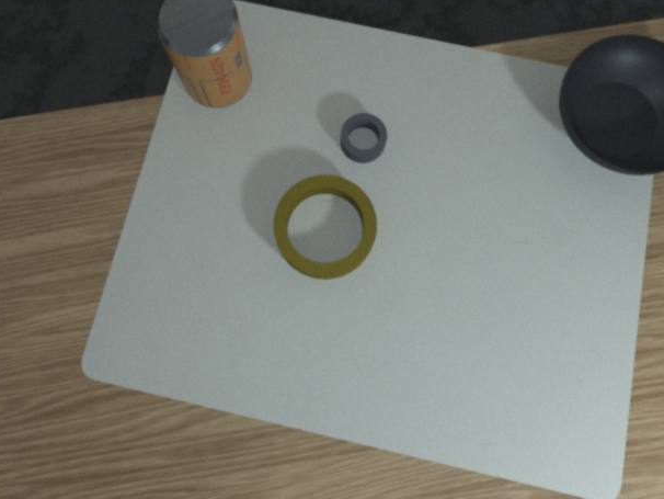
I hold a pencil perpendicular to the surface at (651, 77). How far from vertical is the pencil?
about 39°
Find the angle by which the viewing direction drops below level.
about 79°
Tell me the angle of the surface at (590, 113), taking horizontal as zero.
about 0°
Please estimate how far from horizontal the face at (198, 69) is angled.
about 90°
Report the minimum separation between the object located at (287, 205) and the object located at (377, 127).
about 1.1 in
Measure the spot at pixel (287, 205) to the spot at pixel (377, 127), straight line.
about 4.9 in
